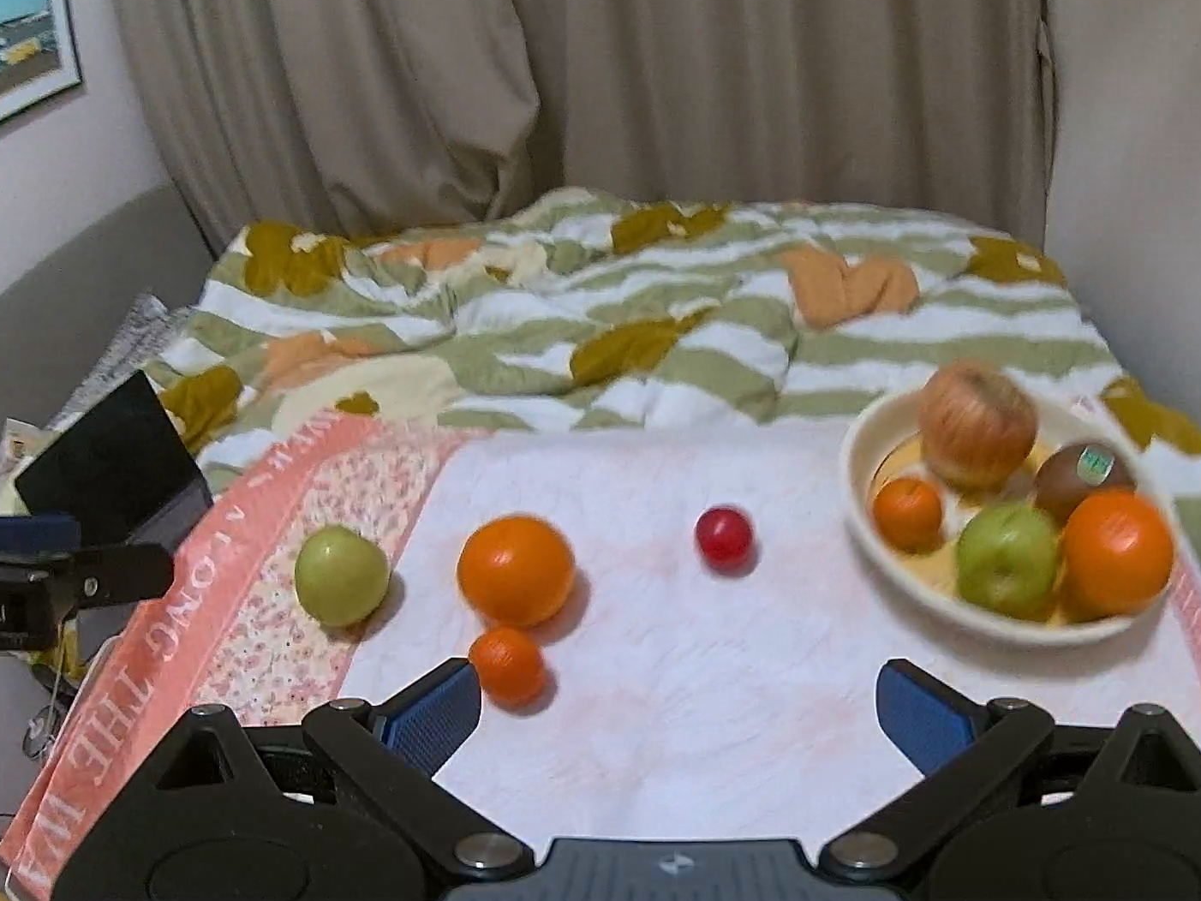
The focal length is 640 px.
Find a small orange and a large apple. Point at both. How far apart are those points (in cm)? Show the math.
Small orange: at (507, 666), depth ~ 26.9 cm
Large apple: at (976, 426), depth ~ 30.7 cm
Offset in the image plane ~ 25.7 cm
Depth offset = 30.7 - 26.9 = 3.8 cm
Straight-line distance = sqrt(offset in the image plane**2 + depth offset**2) = sqrt(25.7**2 + 3.8**2) = 26.0 cm
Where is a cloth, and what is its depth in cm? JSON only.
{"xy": [708, 724], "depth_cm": 27.0}
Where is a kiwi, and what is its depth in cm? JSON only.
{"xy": [1084, 478], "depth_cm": 29.3}
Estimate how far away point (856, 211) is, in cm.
116.6
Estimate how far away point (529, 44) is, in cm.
106.2
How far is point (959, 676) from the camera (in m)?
0.270
